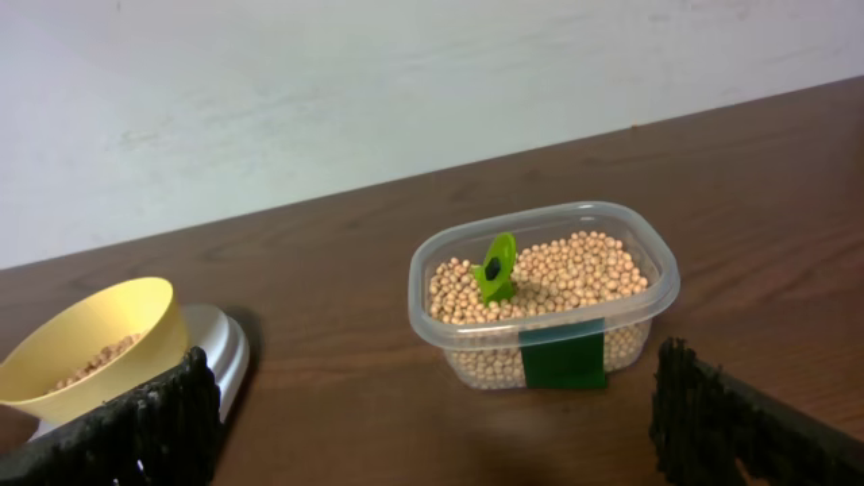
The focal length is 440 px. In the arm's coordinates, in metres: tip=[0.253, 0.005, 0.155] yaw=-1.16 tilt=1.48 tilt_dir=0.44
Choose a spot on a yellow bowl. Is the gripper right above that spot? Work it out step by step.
Yellow bowl: at (132, 308)
Spot straight below the gripper: below the picture
Offset right in the picture: about -0.274 m
Offset up in the picture: about 0.215 m
Picture right, in the arm's axes = (cos(yaw), sin(yaw)) = (cos(-1.16), sin(-1.16)) = (0.399, -0.917)
Picture up, in the arm's axes = (-sin(yaw), cos(yaw)) = (0.917, 0.399)
Move = offset right * picture right + offset up * picture up = -0.274 * (0.399, -0.917) + 0.215 * (0.917, 0.399) = (0.088, 0.337) m
New position = tip + move = (0.253, 0.005) + (0.088, 0.337) = (0.341, 0.342) m
Length of the move = sqrt(0.088^2 + 0.337^2) = 0.348 m
Lined up (within 0.02 m)? 0.348 >= 0.02, so no
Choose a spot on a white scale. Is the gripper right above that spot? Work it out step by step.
White scale: at (218, 336)
Spot straight below the gripper: below the picture
Offset right in the picture: about -0.204 m
Offset up in the picture: about 0.197 m
Picture right, in the arm's axes = (cos(yaw), sin(yaw)) = (cos(-1.16), sin(-1.16)) = (0.399, -0.917)
Picture up, in the arm's axes = (-sin(yaw), cos(yaw)) = (0.917, 0.399)
Move = offset right * picture right + offset up * picture up = -0.204 * (0.399, -0.917) + 0.197 * (0.917, 0.399) = (0.099, 0.266) m
New position = tip + move = (0.253, 0.005) + (0.099, 0.266) = (0.352, 0.271) m
Length of the move = sqrt(0.099^2 + 0.266^2) = 0.284 m
Lined up (within 0.02 m)? 0.284 >= 0.02, so no
